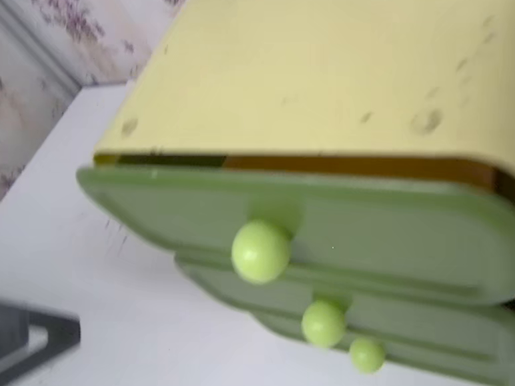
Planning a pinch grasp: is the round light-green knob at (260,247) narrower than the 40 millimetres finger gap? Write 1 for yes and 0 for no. 1
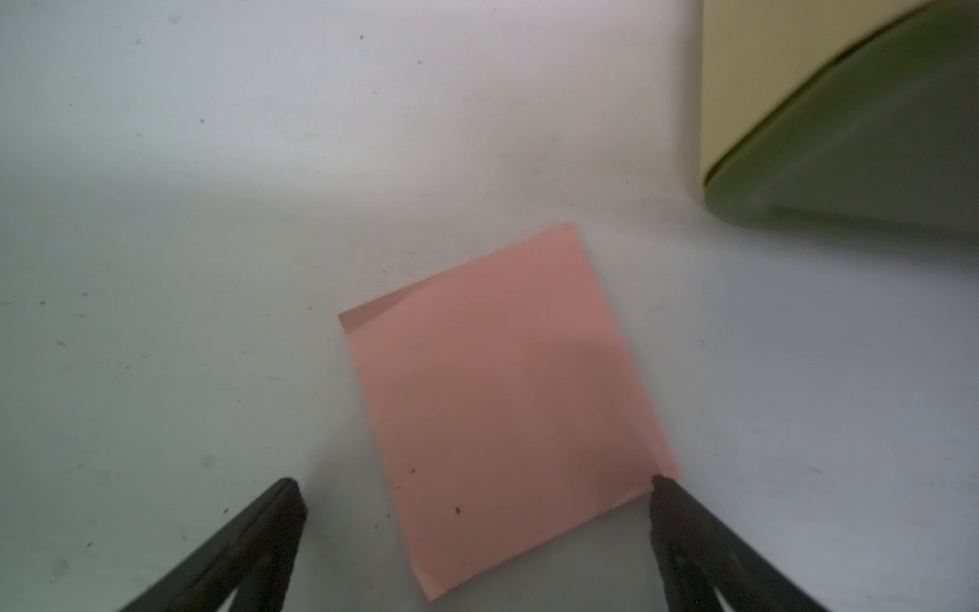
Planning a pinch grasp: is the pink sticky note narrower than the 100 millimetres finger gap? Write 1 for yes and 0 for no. 1
